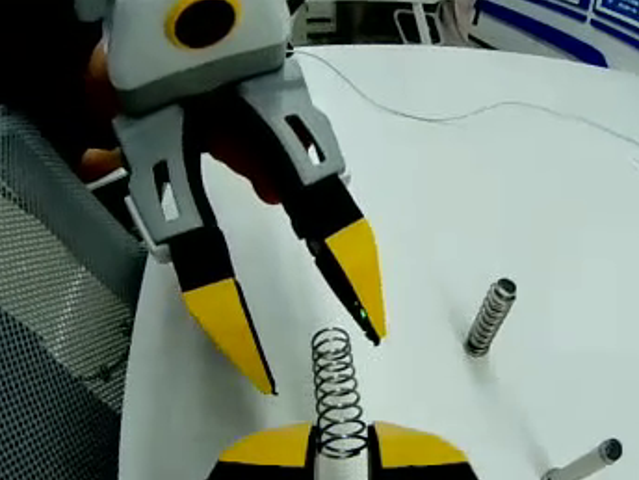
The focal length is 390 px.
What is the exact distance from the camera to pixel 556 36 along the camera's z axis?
2.418 meters

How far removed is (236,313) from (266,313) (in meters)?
0.111

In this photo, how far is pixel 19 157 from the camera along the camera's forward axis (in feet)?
0.653

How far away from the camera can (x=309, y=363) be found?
220mm

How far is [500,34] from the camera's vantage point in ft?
10.532

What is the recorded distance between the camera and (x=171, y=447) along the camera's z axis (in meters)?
0.180

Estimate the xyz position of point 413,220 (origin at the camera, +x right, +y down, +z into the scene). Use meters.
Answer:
(0.076, -0.016, 0.311)

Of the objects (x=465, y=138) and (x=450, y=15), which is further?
(x=450, y=15)

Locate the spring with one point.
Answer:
(339, 397)

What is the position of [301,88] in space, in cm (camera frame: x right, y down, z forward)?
(-0.9, -6.9, 17.0)

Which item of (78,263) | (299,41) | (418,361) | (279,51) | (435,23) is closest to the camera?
(279,51)

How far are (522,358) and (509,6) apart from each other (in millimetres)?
3906

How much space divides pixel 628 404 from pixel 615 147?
405 millimetres

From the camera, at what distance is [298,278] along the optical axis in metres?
0.269

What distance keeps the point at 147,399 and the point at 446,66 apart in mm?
664

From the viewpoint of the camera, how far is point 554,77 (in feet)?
2.073

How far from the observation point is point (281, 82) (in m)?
0.168

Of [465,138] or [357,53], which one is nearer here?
[465,138]
